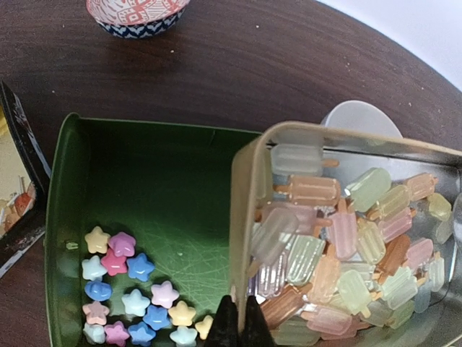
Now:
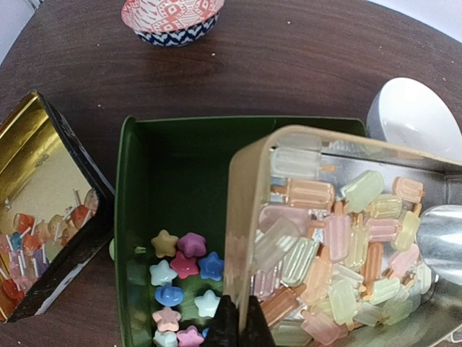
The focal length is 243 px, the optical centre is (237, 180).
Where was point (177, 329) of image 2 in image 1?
[104, 323]
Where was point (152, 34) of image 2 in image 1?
[111, 25]
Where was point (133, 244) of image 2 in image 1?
[65, 239]
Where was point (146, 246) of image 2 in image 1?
[80, 241]
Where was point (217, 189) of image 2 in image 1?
[152, 191]
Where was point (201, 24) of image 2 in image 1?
[162, 21]
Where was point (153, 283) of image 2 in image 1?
[84, 277]
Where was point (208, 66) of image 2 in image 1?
[164, 63]
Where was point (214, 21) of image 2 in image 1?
[176, 18]
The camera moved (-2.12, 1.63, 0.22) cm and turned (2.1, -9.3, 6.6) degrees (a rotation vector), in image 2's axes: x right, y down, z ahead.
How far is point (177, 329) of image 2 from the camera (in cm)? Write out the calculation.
Match in image 1: (104, 323)
Lens distortion: too large to triangulate
Depth by eye ≈ 16.7 cm
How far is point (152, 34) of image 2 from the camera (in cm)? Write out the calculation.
Match in image 1: (111, 25)
Lens distortion: too large to triangulate
Depth by eye ≈ 20.3 cm
